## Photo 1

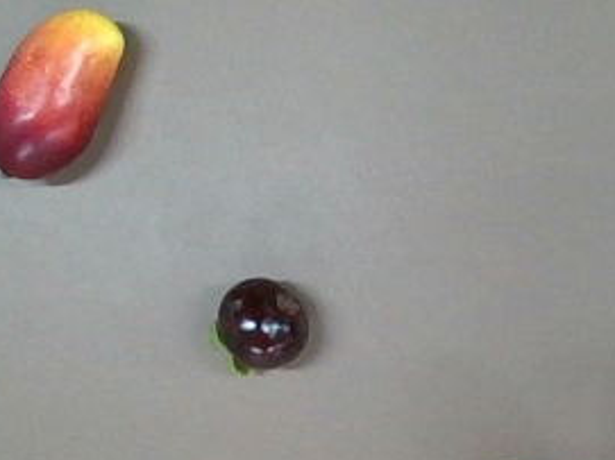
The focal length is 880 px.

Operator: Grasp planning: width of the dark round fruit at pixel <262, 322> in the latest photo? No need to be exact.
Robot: 6 centimetres.
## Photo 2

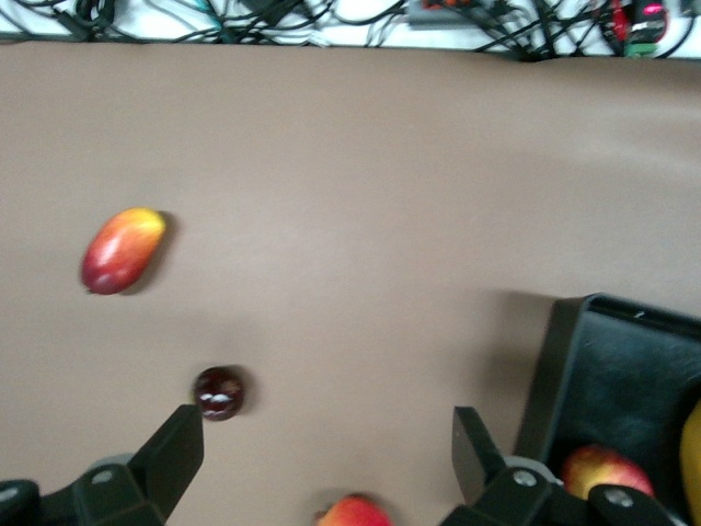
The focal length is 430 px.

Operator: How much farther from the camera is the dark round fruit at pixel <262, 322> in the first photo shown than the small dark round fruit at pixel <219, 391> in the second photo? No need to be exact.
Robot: 9 centimetres.
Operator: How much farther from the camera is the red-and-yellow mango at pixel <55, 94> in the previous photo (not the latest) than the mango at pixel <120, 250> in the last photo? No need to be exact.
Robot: 8 centimetres.
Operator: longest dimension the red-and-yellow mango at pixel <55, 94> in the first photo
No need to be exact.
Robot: 12 centimetres.
